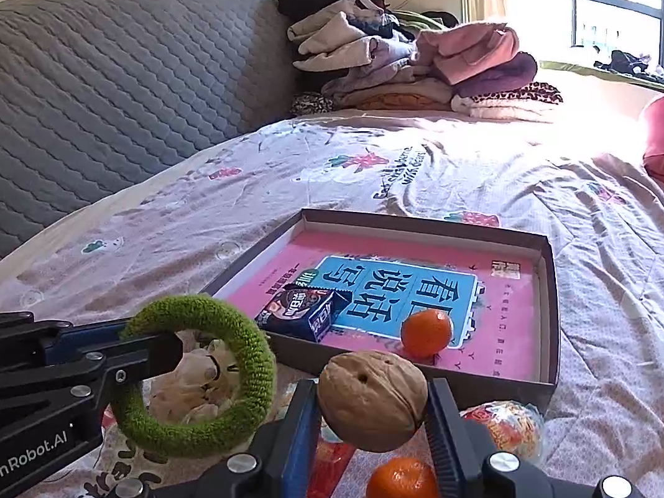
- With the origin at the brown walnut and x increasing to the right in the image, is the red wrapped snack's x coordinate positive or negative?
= positive
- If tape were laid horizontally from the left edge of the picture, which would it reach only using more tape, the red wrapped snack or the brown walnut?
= the red wrapped snack
